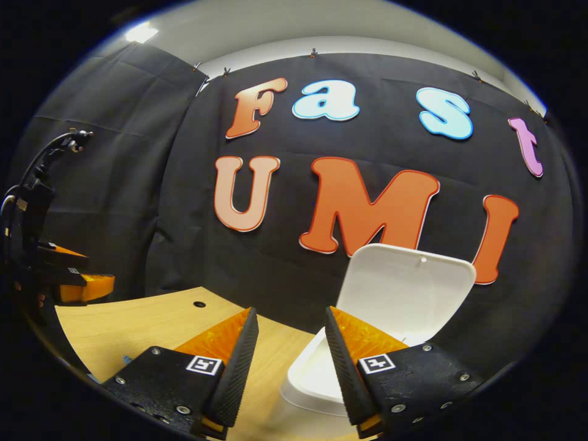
Can you tell if the point at (317,173) is more than 100 centimeters away from the camera? True or false?
false

How big is the depth gap between the point at (180,220) and the point at (365,214) (cm)?
25.2

Depth of the point at (305,191) from the viewer (cm)?
62.6

what is distance of the point at (341,132) to the camera
Give it in cm.
56.6

What's the z-distance of the point at (235,179) from the camera (cm)?
77.0

Along the viewing direction, how far away is the point at (232,122) (cm)?
80.5

how far is it the point at (305,191) to the point at (317,173)
Give it in cm.
7.7

